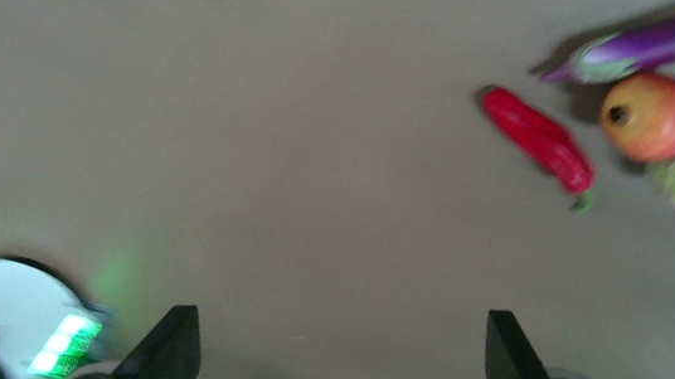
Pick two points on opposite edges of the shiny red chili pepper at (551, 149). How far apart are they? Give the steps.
Physical size ≈ 13.3 cm
Endpoints: (492, 88), (589, 188)
Size in pixels = sqrt((589 - 492)^2 + (188 - 88)^2) = 139 px
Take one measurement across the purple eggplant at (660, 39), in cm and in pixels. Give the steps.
Physical size ≈ 3.3 cm
Endpoints: (655, 24), (668, 62)
Size in pixels = sqrt((668 - 655)^2 + (62 - 24)^2) = 40 px
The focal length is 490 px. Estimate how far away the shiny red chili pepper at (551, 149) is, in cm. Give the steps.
Depth = focal length * physical size / size in pixels = 490 * 13.3 / 139 = 46.9 cm
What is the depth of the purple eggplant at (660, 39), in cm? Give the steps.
Depth = focal length * physical size / size in pixels = 490 * 3.3 / 40 = 40.4 cm
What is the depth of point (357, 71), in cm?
45.4
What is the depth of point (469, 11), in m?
0.421
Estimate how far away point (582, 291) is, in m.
0.580
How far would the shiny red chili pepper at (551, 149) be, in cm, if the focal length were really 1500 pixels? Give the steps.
Depth = focal length * physical size / size in pixels = 1500 * 13.3 / 139 = 143.5 cm
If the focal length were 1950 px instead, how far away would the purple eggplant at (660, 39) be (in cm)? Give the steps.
Depth = focal length * physical size / size in pixels = 1950 * 3.3 / 40 = 160.9 cm
